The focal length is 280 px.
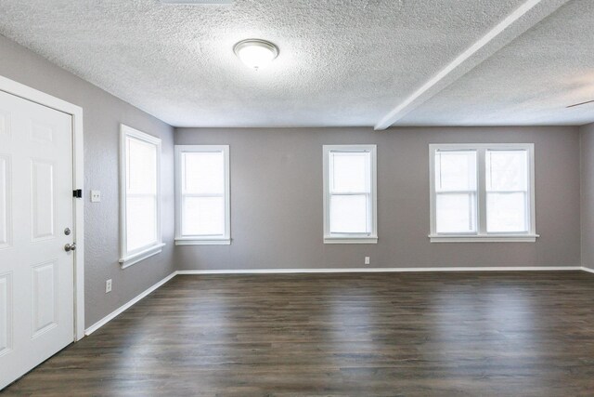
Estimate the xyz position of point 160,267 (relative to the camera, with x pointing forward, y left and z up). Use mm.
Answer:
(4199, 2030, -1018)

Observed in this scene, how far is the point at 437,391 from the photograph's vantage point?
1.92 metres

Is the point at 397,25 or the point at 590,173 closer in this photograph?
the point at 397,25

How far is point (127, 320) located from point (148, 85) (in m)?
2.47

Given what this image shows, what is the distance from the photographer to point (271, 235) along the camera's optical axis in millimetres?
4766

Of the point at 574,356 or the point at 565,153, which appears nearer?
the point at 574,356

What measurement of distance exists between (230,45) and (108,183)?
2.06m

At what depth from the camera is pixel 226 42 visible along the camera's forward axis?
2045 millimetres

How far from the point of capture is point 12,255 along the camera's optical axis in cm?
201

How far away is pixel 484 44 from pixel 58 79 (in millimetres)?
3388

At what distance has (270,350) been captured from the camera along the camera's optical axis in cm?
242

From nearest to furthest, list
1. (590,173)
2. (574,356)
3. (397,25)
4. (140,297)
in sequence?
(397,25)
(574,356)
(140,297)
(590,173)

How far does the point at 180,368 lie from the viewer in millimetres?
2178

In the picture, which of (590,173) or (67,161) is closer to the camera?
(67,161)

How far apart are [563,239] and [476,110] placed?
2.92m

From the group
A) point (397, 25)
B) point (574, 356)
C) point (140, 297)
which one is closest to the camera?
point (397, 25)

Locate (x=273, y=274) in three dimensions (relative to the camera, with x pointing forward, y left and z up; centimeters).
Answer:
(467, 39, -125)

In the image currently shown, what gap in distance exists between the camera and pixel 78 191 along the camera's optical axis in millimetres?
2566

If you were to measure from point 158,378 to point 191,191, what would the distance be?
10.2 ft

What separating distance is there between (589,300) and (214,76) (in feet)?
16.4

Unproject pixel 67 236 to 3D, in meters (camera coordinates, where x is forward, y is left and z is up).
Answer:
(2.49, 2.02, -0.33)

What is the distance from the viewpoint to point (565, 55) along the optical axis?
2305 mm

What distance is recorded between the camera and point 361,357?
230 centimetres
